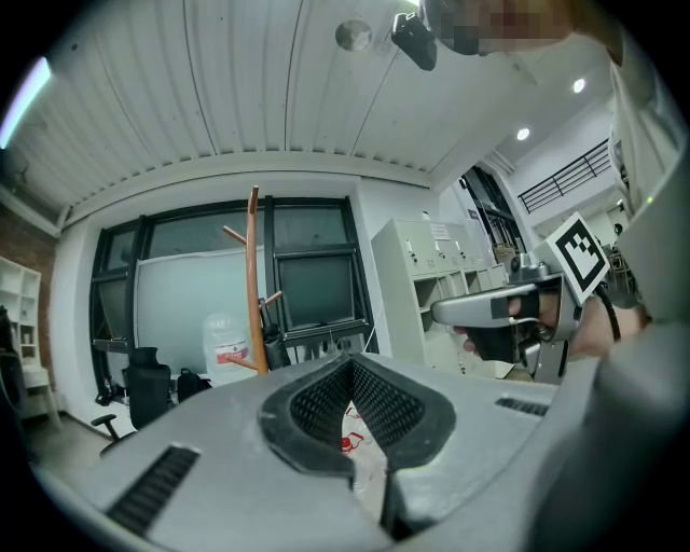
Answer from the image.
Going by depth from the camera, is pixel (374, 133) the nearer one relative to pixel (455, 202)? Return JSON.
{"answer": true}

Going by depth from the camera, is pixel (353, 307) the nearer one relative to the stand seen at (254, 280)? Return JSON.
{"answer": false}

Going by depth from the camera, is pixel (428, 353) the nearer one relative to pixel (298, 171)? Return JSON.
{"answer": true}

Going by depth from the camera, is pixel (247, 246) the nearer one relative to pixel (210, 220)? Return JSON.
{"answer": true}

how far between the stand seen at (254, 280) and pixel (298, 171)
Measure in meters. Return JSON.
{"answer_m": 1.55}

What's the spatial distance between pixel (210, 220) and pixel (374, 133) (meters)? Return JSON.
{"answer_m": 2.08}

